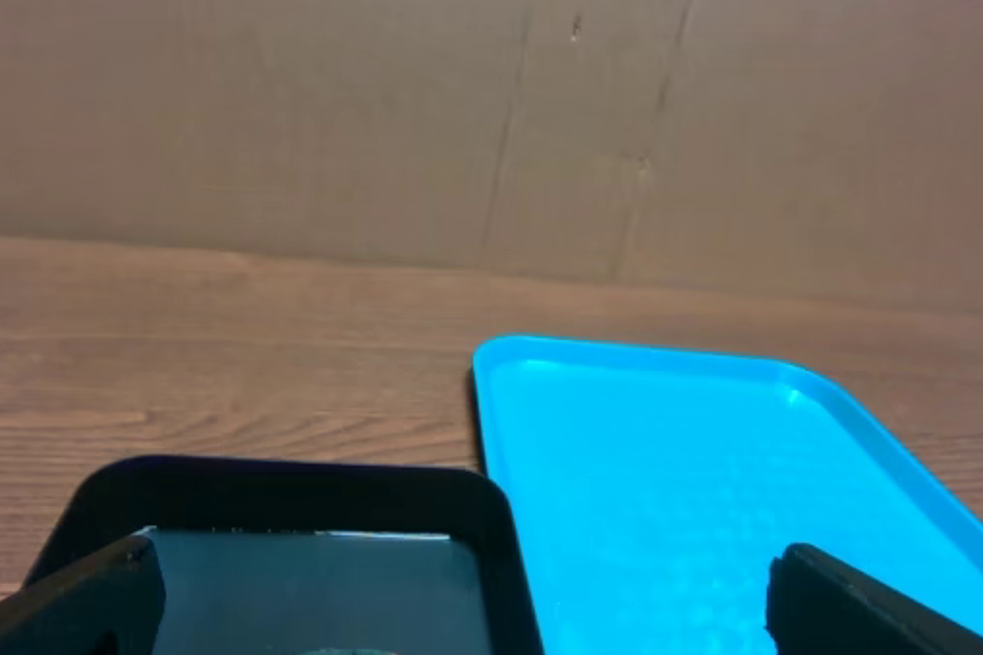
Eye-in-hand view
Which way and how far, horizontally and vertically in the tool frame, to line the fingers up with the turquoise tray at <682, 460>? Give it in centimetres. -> right: 14.0, down: 17.2
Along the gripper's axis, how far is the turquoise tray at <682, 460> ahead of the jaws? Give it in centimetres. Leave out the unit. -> 26.4
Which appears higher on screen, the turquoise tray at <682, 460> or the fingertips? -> the turquoise tray at <682, 460>
